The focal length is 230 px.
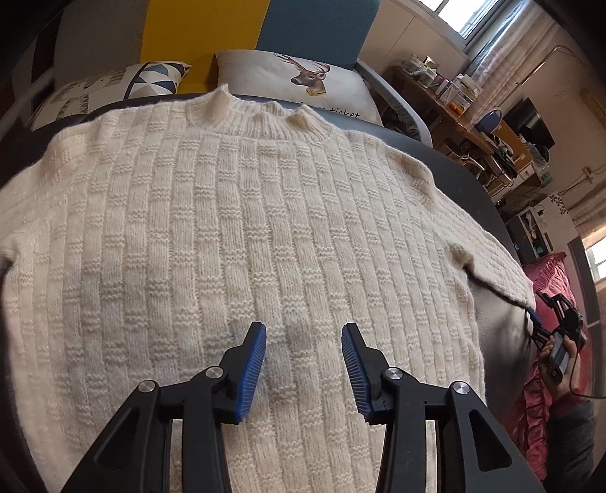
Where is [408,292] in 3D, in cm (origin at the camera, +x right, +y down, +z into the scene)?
(9.4, 2.4, 19.4)

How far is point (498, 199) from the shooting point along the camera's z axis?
1.472m

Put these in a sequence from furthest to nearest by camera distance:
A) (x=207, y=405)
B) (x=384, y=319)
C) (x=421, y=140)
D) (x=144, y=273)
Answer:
(x=421, y=140) > (x=384, y=319) > (x=144, y=273) > (x=207, y=405)

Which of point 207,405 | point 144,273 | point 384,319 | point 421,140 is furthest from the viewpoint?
point 421,140

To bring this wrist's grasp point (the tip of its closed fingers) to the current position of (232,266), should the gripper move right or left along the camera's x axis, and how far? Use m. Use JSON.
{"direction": "left", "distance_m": 0.046}

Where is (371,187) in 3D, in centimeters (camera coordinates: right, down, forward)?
(7.6, -8.6, 23.9)

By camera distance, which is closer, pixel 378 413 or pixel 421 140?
pixel 378 413

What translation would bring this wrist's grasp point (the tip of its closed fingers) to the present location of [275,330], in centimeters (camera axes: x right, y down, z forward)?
(-1.7, 0.6, 1.1)

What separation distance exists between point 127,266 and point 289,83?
0.598m

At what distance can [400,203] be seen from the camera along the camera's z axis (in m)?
0.247

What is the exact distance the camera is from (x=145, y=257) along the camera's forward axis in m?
0.129

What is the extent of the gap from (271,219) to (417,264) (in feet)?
0.483

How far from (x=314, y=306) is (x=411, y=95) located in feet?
4.631

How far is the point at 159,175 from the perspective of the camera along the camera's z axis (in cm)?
15.4

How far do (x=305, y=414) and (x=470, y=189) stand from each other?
0.558 m

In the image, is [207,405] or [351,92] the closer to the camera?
[207,405]

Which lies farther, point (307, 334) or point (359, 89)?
point (359, 89)

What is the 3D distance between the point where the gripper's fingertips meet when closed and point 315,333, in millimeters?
24

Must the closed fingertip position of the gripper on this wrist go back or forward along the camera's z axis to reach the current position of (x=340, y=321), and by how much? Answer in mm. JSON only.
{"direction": "forward", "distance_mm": 31}

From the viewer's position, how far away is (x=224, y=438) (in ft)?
0.334

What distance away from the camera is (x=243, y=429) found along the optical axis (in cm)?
10.8

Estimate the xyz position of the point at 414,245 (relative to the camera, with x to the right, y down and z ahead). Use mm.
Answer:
(117, -21, 224)

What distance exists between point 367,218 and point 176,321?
0.182m

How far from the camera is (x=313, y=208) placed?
0.637ft

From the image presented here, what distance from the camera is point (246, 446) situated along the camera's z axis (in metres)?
0.104

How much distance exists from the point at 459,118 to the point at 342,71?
0.649 meters

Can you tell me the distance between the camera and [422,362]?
16.9 centimetres
